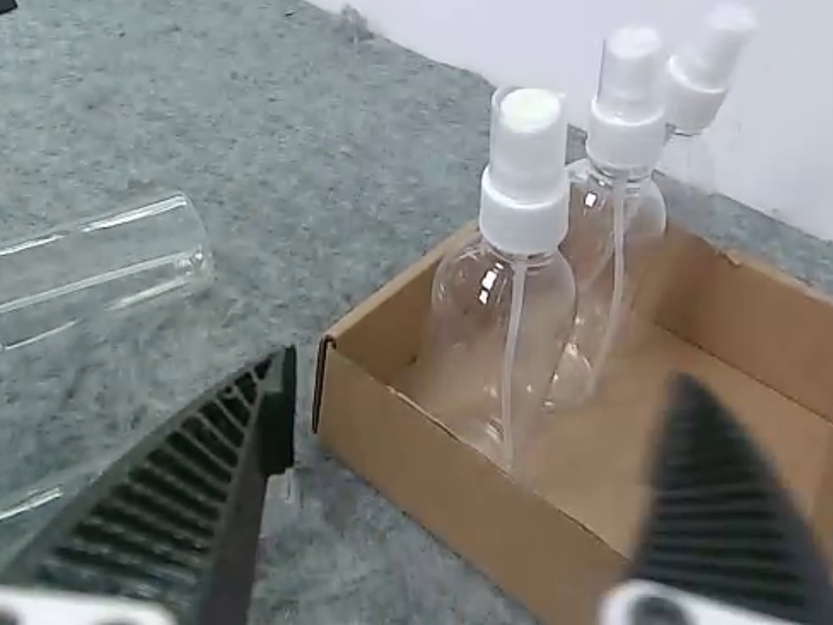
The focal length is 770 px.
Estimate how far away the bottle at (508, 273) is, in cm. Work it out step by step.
True size ≈ 3.8 cm
Edges: (449, 253), (573, 295)
Size in the image = √((573 − 449)² + (295 − 253)²) = 131 px
Depth = focal length × true size ÷ size in the image = 770 × 3.8 ÷ 131 = 22.3 cm
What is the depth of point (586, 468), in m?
0.283
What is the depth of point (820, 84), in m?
0.406
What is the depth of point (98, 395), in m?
0.282
